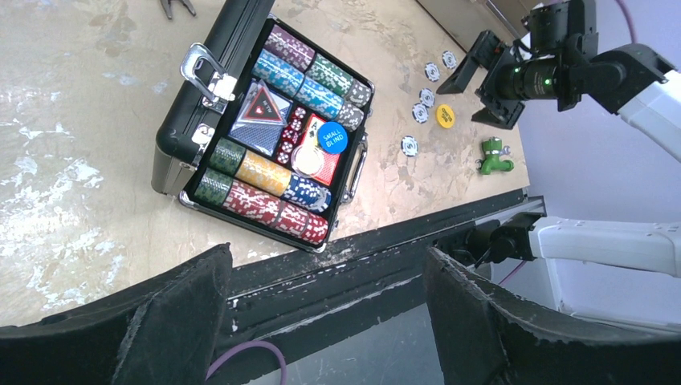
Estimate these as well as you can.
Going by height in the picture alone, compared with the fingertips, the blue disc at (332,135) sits higher.
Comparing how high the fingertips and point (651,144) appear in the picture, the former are lower.
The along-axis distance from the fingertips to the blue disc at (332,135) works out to 33.5 cm.
